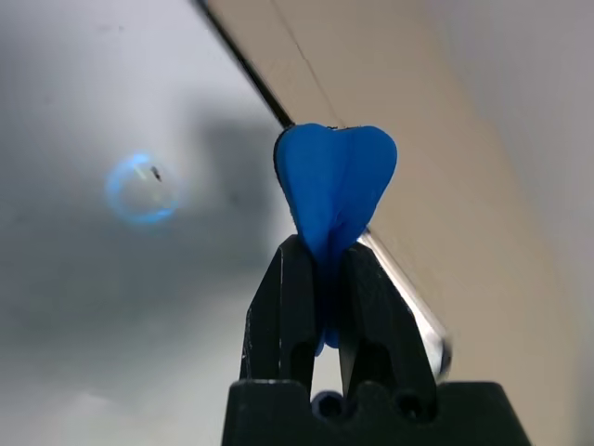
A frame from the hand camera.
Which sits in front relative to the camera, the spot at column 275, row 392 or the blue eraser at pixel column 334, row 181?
the spot at column 275, row 392
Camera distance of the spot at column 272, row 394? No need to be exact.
6 cm
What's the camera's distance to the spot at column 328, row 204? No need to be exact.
11 cm
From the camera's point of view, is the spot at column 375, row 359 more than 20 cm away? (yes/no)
no
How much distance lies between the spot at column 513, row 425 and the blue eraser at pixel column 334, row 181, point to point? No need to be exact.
7 cm
